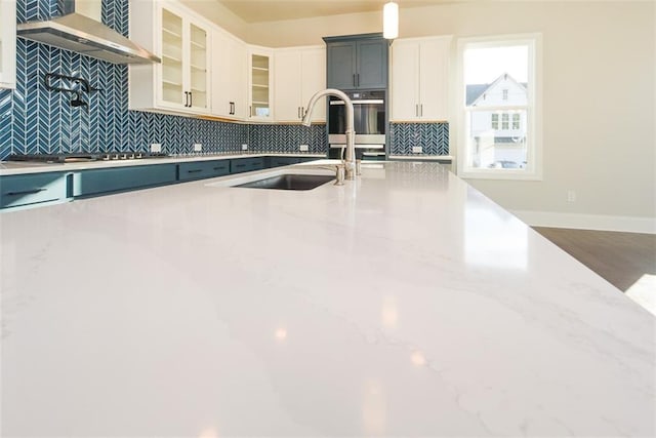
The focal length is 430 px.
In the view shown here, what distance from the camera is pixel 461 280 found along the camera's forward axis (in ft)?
1.60

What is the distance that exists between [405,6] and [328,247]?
5.44 meters

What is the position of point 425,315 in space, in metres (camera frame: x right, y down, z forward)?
(0.09, 0.09, 0.39)

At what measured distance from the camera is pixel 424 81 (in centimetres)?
506

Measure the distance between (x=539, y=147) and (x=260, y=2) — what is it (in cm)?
382

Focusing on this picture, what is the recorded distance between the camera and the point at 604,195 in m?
5.14

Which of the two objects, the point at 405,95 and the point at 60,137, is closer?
the point at 60,137

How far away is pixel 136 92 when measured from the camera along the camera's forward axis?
3.80m

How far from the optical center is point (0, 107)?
278 centimetres

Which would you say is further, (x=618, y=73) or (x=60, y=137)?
(x=618, y=73)

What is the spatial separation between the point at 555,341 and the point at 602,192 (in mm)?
5718

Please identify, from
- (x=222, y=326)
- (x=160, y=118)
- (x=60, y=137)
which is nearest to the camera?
(x=222, y=326)

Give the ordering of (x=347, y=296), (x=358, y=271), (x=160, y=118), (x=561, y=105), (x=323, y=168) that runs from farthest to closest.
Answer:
(x=561, y=105), (x=160, y=118), (x=323, y=168), (x=358, y=271), (x=347, y=296)

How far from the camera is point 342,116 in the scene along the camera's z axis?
17.2 ft

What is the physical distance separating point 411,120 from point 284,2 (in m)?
2.10

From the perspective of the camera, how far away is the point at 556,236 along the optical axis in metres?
4.81

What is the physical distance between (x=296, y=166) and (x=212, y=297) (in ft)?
6.67

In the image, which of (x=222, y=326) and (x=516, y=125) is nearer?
(x=222, y=326)

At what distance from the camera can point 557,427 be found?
0.80 feet

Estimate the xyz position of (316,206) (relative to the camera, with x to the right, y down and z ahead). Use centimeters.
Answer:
(-3, -3, 102)

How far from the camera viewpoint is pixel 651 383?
28cm

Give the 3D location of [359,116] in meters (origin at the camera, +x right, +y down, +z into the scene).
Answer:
(0.37, -1.22, 5.17)

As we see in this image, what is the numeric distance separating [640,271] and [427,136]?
2.68 metres
